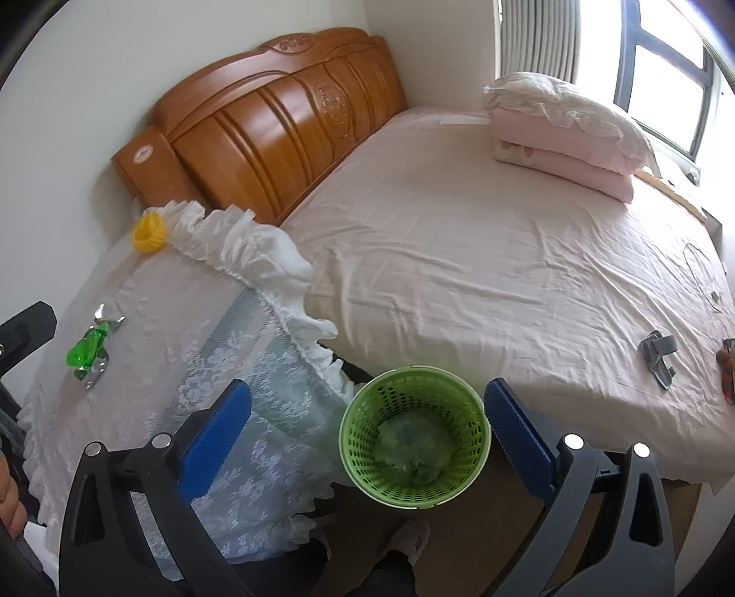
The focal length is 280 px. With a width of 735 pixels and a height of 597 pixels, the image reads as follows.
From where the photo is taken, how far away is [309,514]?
2.145ft

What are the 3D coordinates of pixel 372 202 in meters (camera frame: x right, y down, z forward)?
(0.016, -0.317, 0.856)

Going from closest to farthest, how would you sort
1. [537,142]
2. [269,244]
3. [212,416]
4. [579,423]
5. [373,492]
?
1. [212,416]
2. [269,244]
3. [373,492]
4. [579,423]
5. [537,142]

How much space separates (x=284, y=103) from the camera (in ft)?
2.400

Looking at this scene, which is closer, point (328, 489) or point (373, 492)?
point (373, 492)

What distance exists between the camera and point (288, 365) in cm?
38.6

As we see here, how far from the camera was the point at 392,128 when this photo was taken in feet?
3.880

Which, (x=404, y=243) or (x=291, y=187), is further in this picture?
(x=291, y=187)

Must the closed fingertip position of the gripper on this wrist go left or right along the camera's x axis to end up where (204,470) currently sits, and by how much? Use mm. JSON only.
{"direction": "left", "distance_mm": 53}

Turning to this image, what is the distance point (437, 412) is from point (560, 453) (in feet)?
2.099

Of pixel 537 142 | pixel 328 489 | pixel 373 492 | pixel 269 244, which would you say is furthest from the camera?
pixel 537 142

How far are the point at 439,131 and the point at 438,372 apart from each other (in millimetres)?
1129

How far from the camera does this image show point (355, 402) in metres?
0.496

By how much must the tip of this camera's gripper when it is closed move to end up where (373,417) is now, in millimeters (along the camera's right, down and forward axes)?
(13, 216, 462)

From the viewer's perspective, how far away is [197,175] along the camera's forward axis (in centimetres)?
57.9

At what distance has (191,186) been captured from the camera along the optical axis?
1.942 feet

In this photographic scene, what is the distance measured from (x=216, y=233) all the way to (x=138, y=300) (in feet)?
0.576

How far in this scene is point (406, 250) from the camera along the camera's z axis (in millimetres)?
721

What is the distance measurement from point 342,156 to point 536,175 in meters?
0.777

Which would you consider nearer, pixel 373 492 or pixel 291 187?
pixel 373 492

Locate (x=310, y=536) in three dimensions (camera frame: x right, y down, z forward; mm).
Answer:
(-180, 745, 660)

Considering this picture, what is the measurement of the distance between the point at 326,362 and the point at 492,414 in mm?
400

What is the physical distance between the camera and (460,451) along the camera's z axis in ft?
1.812

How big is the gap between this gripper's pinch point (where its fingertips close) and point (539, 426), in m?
0.079

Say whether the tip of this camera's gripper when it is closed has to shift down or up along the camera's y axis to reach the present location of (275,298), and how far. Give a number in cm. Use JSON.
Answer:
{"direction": "up", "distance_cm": 4.2}

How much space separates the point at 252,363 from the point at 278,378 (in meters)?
0.060

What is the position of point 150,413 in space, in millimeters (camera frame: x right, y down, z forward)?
(-243, 124, 231)
